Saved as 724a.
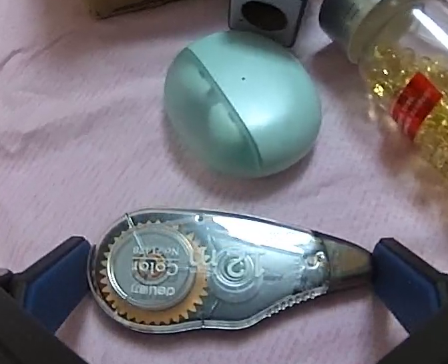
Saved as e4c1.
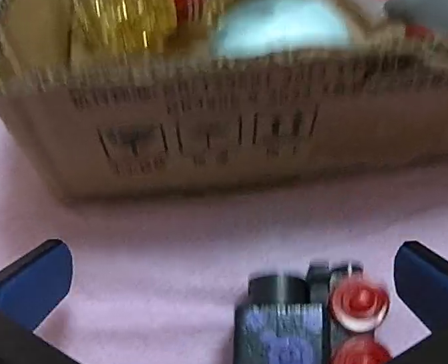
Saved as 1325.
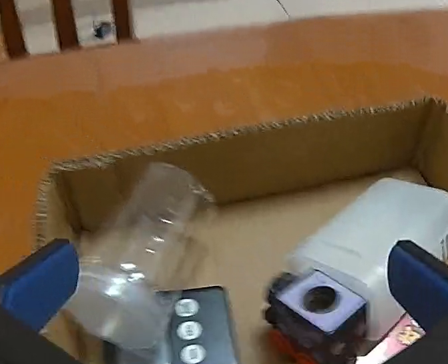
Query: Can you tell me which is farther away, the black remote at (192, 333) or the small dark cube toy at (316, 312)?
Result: black remote
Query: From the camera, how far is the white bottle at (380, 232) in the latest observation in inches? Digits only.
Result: 9
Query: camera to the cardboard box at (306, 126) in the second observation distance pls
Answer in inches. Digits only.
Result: 6
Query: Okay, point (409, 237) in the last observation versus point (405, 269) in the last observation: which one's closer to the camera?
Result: point (405, 269) in the last observation
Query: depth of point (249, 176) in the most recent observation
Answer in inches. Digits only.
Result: 12
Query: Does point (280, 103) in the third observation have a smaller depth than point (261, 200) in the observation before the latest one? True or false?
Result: false
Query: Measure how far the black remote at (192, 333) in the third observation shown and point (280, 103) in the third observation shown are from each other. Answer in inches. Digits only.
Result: 9
